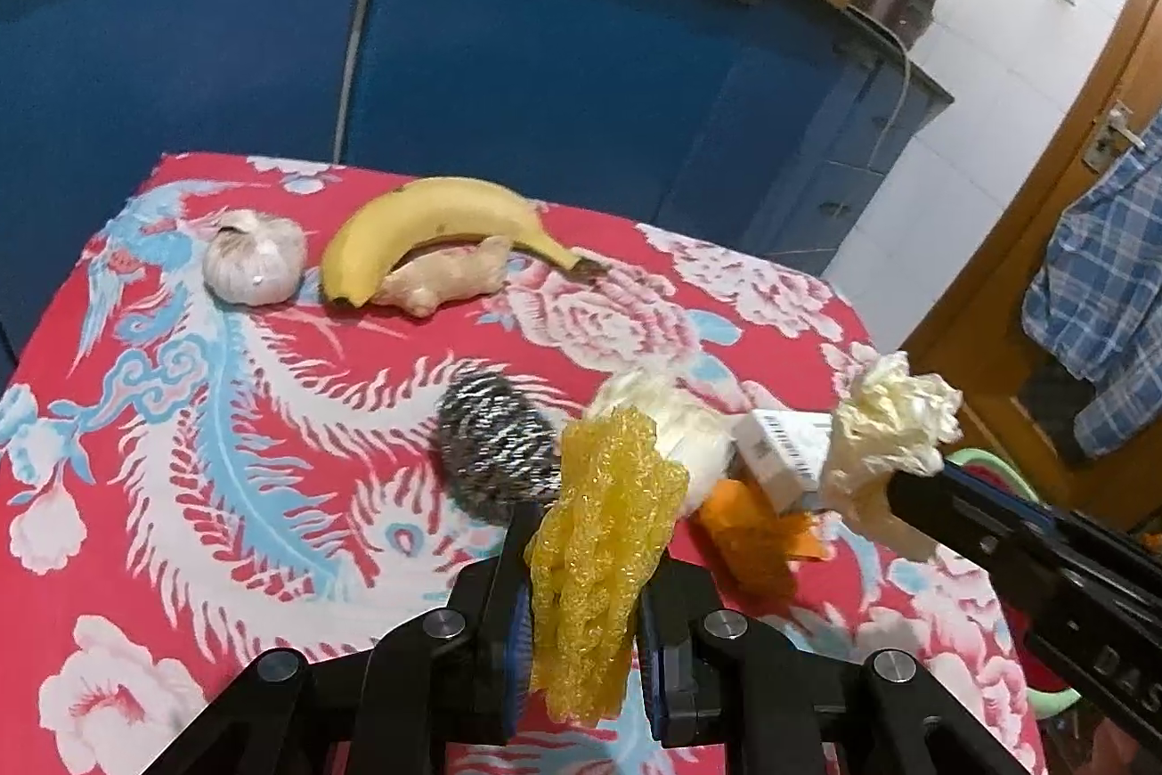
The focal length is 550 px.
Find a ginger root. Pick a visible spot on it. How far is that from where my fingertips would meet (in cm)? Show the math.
Where the fingertips would meet: pixel (589, 518), depth ≈ 13.1 cm
Ginger root: pixel (448, 280), depth ≈ 26.5 cm
Forward = object depth - fingertip depth = 26.5 - 13.1 = 13.4 cm
Right of the fingertips ≈ -7.1 cm
Down from the fingertips ≈ -8.2 cm
Distance = √(forward² + right² + down²) = √(13.4² + (-7.1)² + (-8.2)²) = 17.2 cm
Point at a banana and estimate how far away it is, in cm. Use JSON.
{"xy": [434, 235], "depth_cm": 29.2}
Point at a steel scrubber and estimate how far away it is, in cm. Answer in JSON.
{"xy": [497, 440], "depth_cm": 19.0}
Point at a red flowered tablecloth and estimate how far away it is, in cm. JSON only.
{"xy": [185, 480], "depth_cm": 16.4}
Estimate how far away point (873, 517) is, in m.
0.151
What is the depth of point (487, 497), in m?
0.194
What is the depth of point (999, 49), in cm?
82.8
